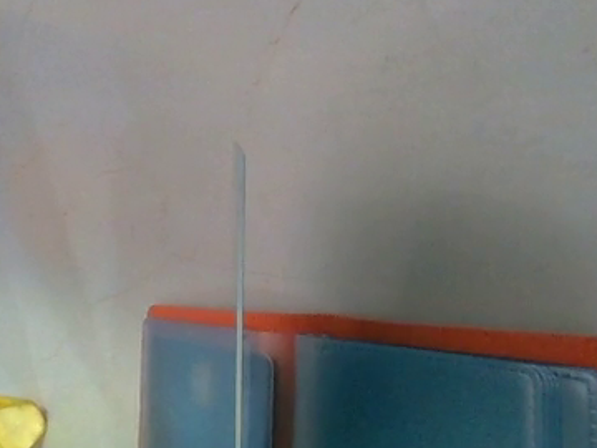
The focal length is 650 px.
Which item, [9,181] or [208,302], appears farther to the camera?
[9,181]

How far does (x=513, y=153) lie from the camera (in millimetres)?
128

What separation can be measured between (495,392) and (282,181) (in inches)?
3.09

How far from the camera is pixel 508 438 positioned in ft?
0.369

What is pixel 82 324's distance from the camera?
24.1 cm

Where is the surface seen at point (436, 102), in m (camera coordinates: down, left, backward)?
(-0.025, -0.028, -0.141)

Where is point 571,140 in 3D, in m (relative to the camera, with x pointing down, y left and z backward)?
(-0.015, -0.048, -0.121)

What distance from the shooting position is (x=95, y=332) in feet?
0.766

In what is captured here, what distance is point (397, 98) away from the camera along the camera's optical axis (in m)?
0.148

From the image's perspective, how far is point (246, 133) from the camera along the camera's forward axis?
0.182 metres

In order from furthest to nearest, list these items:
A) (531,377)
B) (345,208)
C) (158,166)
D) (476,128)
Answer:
(158,166) → (345,208) → (476,128) → (531,377)

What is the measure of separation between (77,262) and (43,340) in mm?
44

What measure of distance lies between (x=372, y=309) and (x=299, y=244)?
0.091 feet

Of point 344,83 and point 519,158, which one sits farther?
point 344,83

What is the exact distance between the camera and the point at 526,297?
0.406 feet

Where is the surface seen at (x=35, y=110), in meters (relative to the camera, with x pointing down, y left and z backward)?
(-0.051, 0.118, -0.284)

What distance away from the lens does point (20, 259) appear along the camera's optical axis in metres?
0.286

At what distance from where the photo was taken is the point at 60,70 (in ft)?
0.880

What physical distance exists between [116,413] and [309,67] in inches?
5.31

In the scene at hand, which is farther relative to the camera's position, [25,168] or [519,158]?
[25,168]

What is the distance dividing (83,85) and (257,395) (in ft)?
0.515

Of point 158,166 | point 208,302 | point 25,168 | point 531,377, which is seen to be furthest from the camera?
point 25,168

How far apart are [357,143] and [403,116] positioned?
0.014 metres
